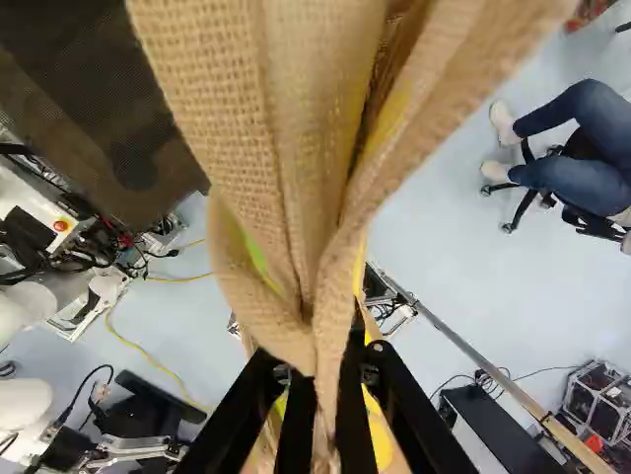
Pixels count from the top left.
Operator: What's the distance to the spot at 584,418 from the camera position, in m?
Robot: 2.20
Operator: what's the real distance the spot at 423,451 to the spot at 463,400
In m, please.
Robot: 2.45
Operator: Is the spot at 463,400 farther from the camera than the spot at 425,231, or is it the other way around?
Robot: spot at 463,400
